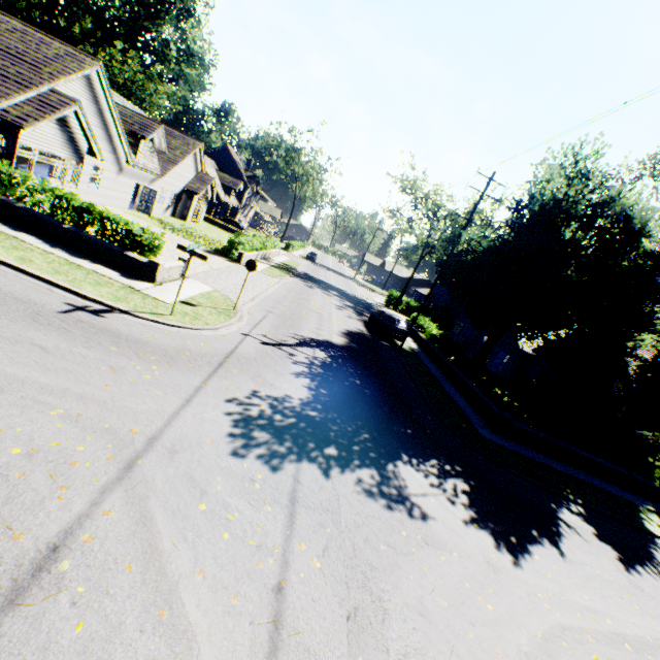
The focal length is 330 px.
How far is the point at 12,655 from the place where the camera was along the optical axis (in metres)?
2.89

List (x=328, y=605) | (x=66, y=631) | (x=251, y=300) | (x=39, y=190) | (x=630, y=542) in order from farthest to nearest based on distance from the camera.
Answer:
1. (x=251, y=300)
2. (x=39, y=190)
3. (x=630, y=542)
4. (x=328, y=605)
5. (x=66, y=631)

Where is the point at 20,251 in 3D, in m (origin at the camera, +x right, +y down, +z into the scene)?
(-9.69, -2.47, 10.32)

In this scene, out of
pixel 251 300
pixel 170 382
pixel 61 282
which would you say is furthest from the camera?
pixel 251 300

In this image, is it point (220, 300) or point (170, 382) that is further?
point (220, 300)

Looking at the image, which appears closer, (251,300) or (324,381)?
(324,381)

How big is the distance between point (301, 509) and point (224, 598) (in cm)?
198

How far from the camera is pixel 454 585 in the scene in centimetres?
576

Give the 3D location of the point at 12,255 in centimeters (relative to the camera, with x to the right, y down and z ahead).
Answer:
(-945, -223, 984)

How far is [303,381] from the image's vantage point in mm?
10844

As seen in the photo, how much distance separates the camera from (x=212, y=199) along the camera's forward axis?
38.3 m

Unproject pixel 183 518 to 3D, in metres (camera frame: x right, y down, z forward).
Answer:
(-2.10, 2.69, 4.72)

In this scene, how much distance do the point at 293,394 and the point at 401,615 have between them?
5757 millimetres

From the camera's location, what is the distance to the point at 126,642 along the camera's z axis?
3275 millimetres

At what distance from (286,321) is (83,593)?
13.4 metres

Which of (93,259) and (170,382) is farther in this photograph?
(93,259)

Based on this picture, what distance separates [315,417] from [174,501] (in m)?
4.52

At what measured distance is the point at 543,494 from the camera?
35.9 feet

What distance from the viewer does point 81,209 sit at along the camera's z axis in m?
12.9

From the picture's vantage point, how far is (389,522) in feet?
21.3

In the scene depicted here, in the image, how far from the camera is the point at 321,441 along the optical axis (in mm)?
8039

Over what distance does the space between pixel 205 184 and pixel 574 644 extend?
130ft

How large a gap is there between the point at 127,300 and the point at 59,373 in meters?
4.66
